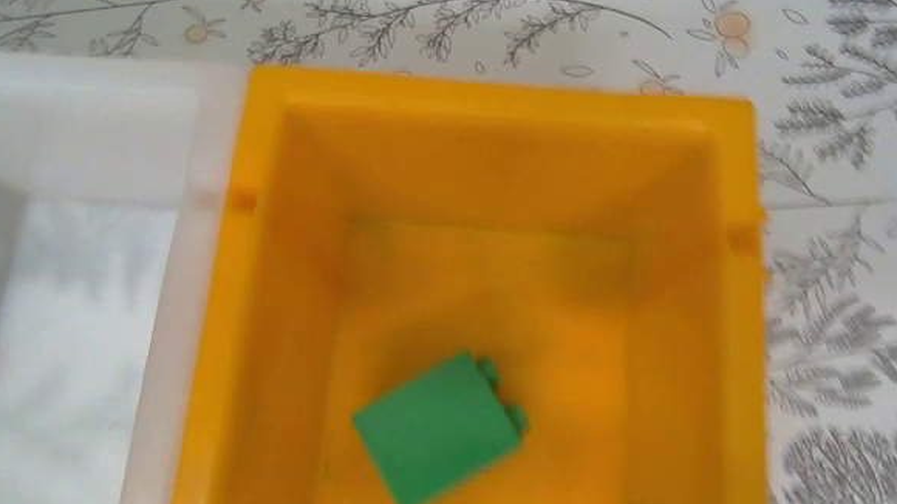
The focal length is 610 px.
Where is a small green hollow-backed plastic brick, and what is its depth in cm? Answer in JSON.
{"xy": [439, 429], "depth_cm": 16.0}
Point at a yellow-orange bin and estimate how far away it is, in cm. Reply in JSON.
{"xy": [563, 235], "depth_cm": 21.1}
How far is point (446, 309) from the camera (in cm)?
20.7
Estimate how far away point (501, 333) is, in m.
0.205
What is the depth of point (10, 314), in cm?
21.0
